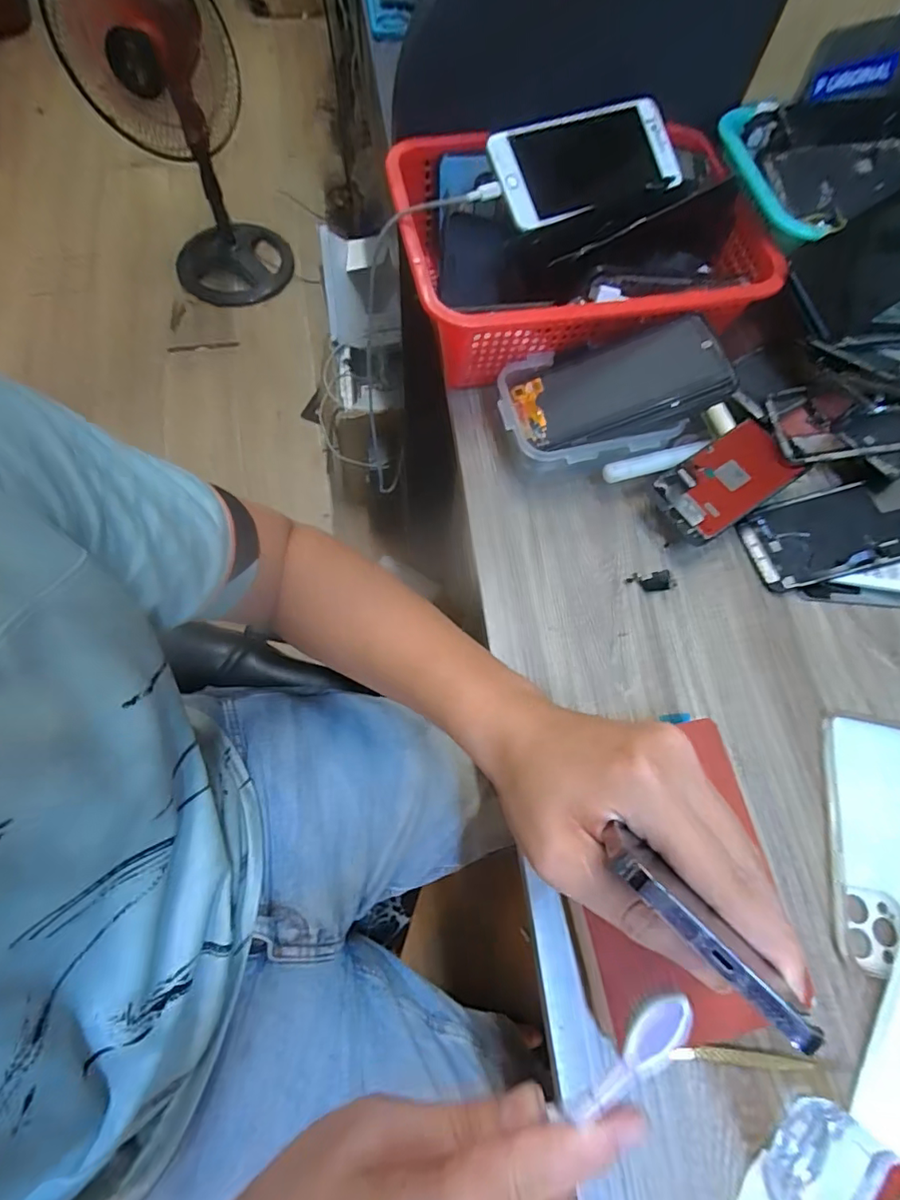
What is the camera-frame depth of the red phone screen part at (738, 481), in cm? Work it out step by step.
Edges: (667, 517), (777, 442)
Physical span parallel to the image plane ≈ 10.4 cm
Span in pixels = √((777 − 667)² + (517 − 442)²) = 133 px
Focal length ≈ 530 px
Distance from the camera = focal length × physical span ÷ span in pixels = 530 × 10.4 ÷ 133 = 41.4 cm
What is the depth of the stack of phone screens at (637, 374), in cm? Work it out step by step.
Edges: (540, 447), (733, 369)
Physical span parallel to the image plane ≈ 15.8 cm
Span in pixels = √((733 − 540)² + (447 − 369)²) = 208 px
Distance from the camera = focal length × physical span ÷ span in pixels = 530 × 15.8 ÷ 208 = 40.3 cm
